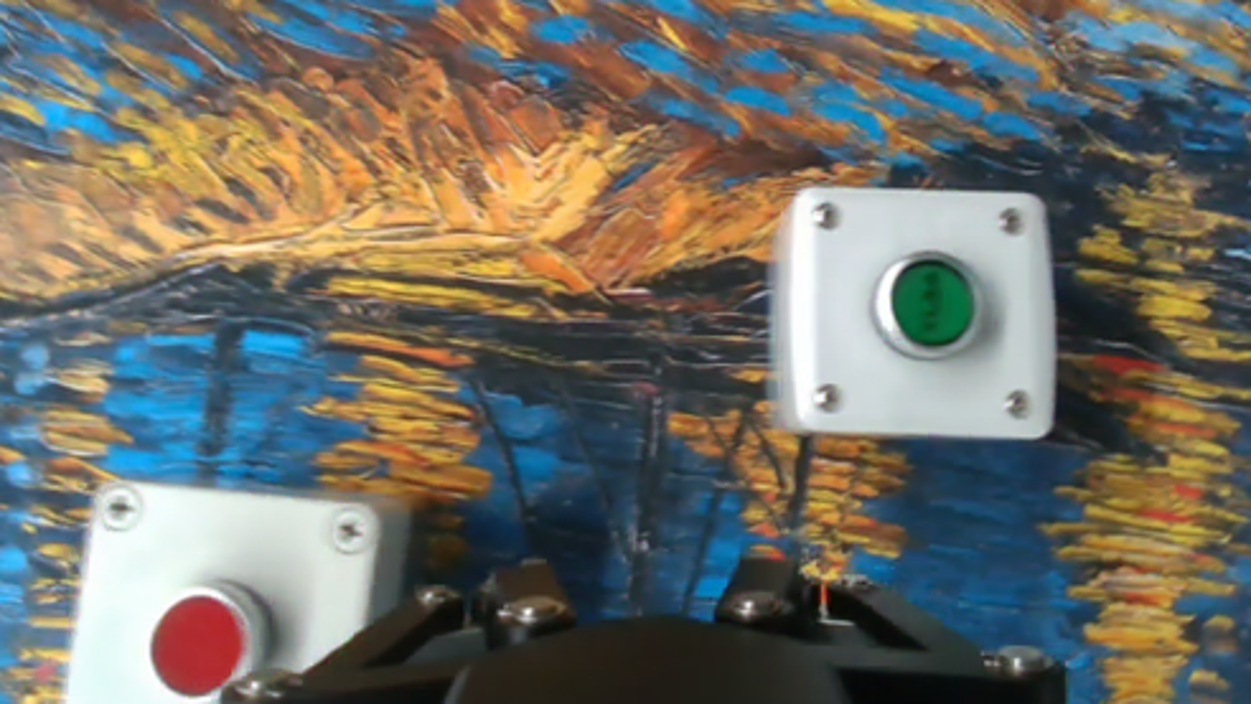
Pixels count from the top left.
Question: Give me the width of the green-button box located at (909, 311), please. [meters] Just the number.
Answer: 0.023

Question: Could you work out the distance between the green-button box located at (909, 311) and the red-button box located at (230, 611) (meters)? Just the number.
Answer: 0.191

